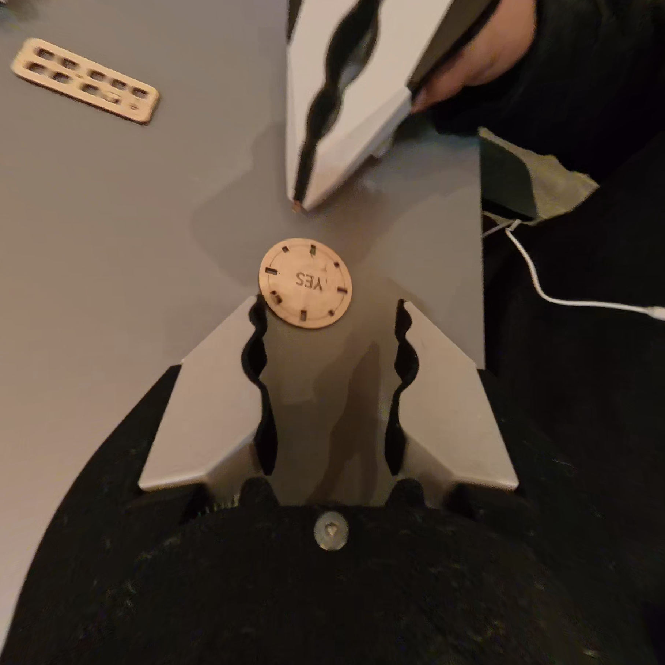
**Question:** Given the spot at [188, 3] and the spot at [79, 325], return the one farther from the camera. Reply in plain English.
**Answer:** Of the spot at [188, 3] and the spot at [79, 325], the more remote from the camera is the spot at [188, 3].

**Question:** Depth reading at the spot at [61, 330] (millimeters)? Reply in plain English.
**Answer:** From where the picture was taken, the spot at [61, 330] is about 119 mm away.

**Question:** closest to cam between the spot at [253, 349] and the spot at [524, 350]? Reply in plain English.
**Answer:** For the spot at [253, 349] versus the spot at [524, 350], closer to the camera is the spot at [253, 349].

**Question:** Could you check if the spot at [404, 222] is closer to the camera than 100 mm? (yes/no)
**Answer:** No

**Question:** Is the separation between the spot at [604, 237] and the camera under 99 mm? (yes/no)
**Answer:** No

